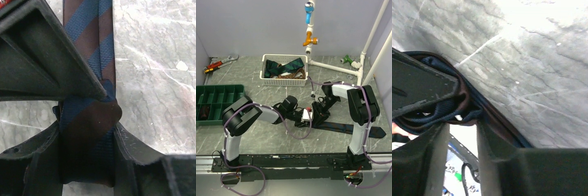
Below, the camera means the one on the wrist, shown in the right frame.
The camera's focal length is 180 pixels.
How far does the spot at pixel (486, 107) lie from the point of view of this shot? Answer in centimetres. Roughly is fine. 13 centimetres.
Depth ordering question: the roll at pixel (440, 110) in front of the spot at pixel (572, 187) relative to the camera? No.
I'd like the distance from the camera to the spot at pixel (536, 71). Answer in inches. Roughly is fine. 3 inches.
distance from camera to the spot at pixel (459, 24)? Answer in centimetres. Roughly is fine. 9 centimetres.
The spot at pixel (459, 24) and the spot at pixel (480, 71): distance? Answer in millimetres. 30 millimetres.
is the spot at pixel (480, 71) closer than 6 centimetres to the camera No.
